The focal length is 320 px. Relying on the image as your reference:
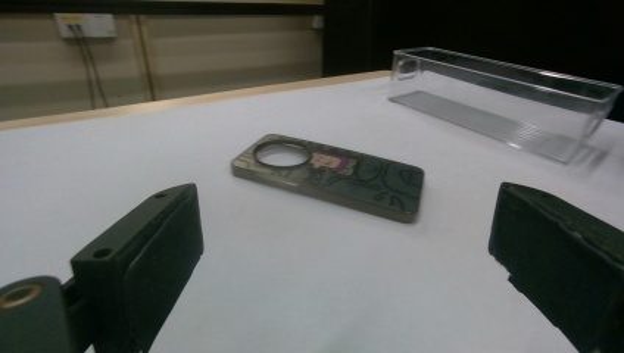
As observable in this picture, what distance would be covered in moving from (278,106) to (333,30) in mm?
1140

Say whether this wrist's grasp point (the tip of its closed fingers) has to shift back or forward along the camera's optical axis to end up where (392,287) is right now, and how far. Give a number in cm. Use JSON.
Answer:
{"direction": "forward", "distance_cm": 8.0}

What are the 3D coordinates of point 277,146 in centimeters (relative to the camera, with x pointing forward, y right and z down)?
(32.3, -3.5, -3.1)

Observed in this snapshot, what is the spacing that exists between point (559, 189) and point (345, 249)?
236 millimetres

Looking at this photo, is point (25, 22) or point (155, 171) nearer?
point (155, 171)

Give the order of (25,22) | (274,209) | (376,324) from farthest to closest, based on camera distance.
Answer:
(25,22), (274,209), (376,324)

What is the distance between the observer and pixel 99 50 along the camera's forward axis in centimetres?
120.9

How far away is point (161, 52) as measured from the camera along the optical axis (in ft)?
4.46

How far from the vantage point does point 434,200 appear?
274 mm

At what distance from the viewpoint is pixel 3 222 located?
218 mm

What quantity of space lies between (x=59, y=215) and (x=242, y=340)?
0.17 m

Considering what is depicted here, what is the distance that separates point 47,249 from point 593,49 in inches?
43.46

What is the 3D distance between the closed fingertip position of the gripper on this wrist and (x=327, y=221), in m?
0.13

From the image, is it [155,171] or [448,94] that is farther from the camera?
[448,94]

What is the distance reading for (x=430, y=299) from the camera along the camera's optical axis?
0.19 metres

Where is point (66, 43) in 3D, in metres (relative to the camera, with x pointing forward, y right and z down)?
(1.137, -0.881, -0.480)

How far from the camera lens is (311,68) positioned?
1.90 metres

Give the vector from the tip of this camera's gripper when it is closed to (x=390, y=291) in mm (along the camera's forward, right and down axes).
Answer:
(77, 37, 61)

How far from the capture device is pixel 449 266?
8.28 inches

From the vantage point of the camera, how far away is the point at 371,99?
49.7cm

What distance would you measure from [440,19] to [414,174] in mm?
1144

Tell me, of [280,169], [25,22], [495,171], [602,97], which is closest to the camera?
[280,169]

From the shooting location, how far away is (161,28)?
1.31m

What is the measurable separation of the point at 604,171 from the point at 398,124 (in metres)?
0.23

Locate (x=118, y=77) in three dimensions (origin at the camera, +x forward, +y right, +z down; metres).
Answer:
(1.289, -0.788, -0.406)

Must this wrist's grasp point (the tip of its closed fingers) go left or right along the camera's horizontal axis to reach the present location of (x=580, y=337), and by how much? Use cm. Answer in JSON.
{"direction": "right", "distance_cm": 4.6}

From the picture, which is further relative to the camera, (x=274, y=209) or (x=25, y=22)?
(x=25, y=22)
